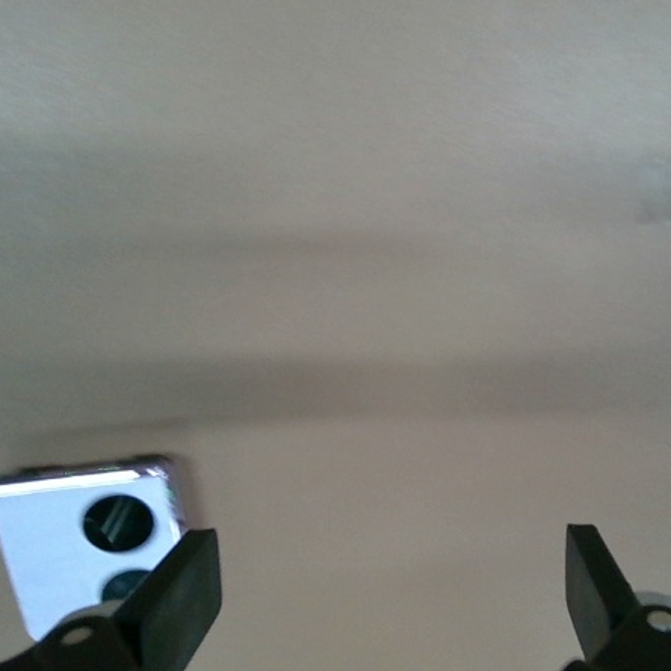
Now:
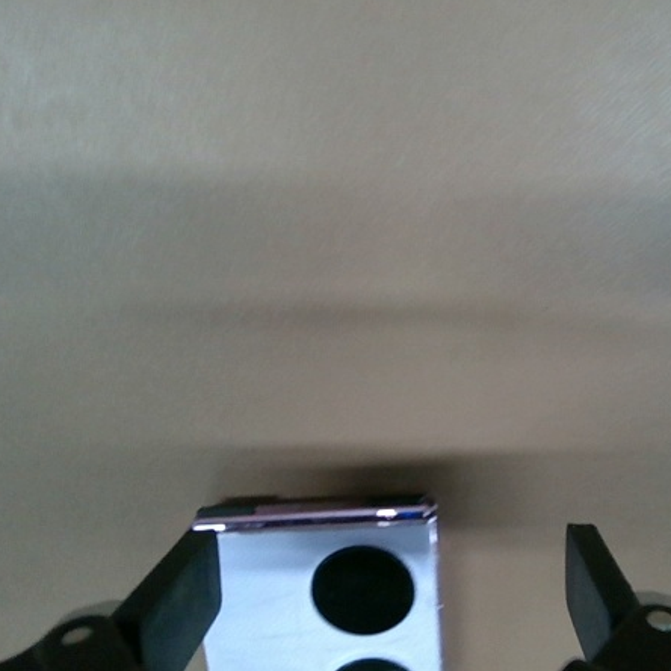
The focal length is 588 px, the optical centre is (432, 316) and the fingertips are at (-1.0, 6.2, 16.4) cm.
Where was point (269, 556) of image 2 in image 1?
[48, 505]
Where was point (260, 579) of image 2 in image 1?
[43, 520]
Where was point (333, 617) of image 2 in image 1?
[99, 542]
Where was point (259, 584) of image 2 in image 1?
[42, 523]
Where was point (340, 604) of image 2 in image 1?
[104, 533]
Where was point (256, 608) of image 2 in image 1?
[42, 540]
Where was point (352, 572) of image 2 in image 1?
[110, 511]
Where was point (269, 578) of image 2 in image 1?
[50, 519]
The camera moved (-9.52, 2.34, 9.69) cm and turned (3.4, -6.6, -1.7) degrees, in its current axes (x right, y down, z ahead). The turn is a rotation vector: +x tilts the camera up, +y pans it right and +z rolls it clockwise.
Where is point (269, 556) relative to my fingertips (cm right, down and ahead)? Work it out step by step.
Match in image 1: (48, 505)
Lens distortion: small
Without the rotation = (48, 505) rotated by (-3.4, 6.6, 1.7) degrees = (126, 520)
Parallax in x = 126 − 269 = -143 px
Pixels from centre = 126 − 432 = -306 px
Depth = (focal length × move right − pixels from centre × move ahead) / parallax = (588 × (-9.52) − (-306) × 9.69) / (-143) = (-5597.76 − (-2965.14)) / (-143) = -2632.62 / (-143) = 18.4 cm
Right of the camera = (x − centre x) × depth / focal length = (269 − 432) × 18.4 / 588 = -5.1 cm
Down from the camera = (y − centre y) × depth / focal length = (556 − 316) × 18.4 / 588 = 7.5 cm
Offset = (right, down, depth) − fingertips = (-5.1, 7.5, 18.4) − (-1.0, 6.2, 16.4) = (-4.1, 1.3, 2.0) cm
Between the fingers? no
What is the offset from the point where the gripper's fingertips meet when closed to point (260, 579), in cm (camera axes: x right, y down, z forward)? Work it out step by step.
Match in image 1: (43, 520)
Lens distortion: small
Without the rotation = (43, 520) rotated by (-3.4, 6.6, 1.7) degrees = (121, 535)
Parallax in x = 121 − 260 = -139 px
Pixels from centre = 121 − 432 = -311 px
Depth = (focal length × move right − pixels from centre × move ahead) / parallax = (588 × (-9.52) − (-311) × 9.69) / (-139) = (-5597.76 − (-3013.59)) / (-139) = -2584.17 / (-139) = 18.6 cm
Right of the camera = (x − centre x) × depth / focal length = (260 − 432) × 18.6 / 588 = -5.4 cm
Down from the camera = (y − centre y) × depth / focal length = (579 − 316) × 18.6 / 588 = 8.3 cm
Offset = (right, down, depth) − fingertips = (-5.4, 8.3, 18.6) − (-1.0, 6.2, 16.4) = (-4.4, 2.1, 2.2) cm
Between the fingers? no
